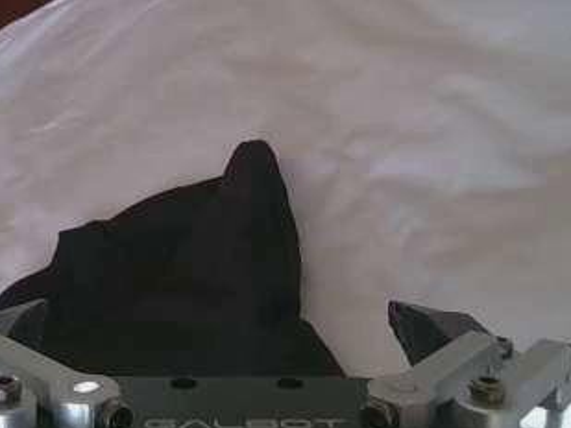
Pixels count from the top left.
Operator: The surface at (23, 72) is how far from the camera? Reply in plain English.
Robot: The distance from the camera to the surface at (23, 72) is 100.0 cm.
Operator: Okay, the surface at (189, 19) versus the surface at (536, 43): which one's closer to the camera? Reply in plain English.
Robot: Weighing the surface at (189, 19) against the surface at (536, 43) for camera distance, the nearer is the surface at (536, 43).
Operator: Find the distance between the surface at (294, 200) and the surface at (23, 72). Reply in plain English.
Robot: The vector from the surface at (294, 200) to the surface at (23, 72) has a length of 71.7 cm.
Operator: I want to know how far the surface at (294, 200) is from the camera. Reply in plain English.
Robot: From the viewpoint of this photo, the surface at (294, 200) is 42.5 cm away.
Operator: what depth is the surface at (84, 279) at
Reply in plain English.
Robot: The estimated depth of the surface at (84, 279) from the camera is 45.4 cm.
Operator: Tell me the distance between the camera and the surface at (198, 198). Reply in plain English.
Robot: The distance between the camera and the surface at (198, 198) comes out to 45.9 cm.
